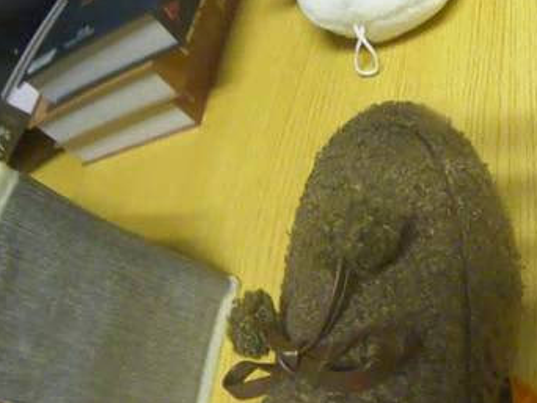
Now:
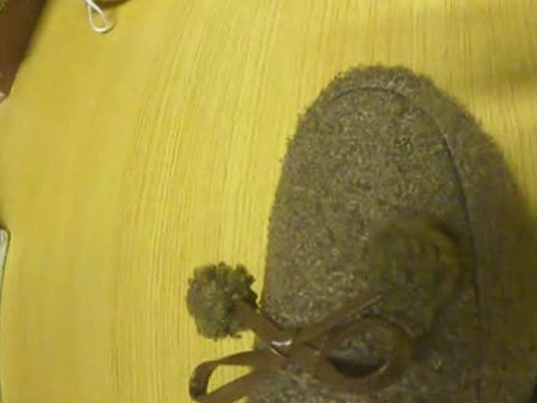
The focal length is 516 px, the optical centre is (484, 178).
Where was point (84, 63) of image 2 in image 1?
[329, 103]
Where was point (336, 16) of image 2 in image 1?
out of view
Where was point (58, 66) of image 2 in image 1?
[282, 99]
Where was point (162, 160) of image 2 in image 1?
[518, 221]
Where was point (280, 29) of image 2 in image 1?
out of view
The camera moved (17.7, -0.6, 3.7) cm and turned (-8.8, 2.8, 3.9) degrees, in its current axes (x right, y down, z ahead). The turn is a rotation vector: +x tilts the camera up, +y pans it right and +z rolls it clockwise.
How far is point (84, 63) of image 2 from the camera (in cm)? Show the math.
Same point in image 1: (329, 103)
Lens distortion: too large to triangulate
Depth by eye ≈ 30.1 cm
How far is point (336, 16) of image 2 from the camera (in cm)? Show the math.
Same point in image 1: out of view, so can't triangulate
Depth by eye ≈ 24.3 cm
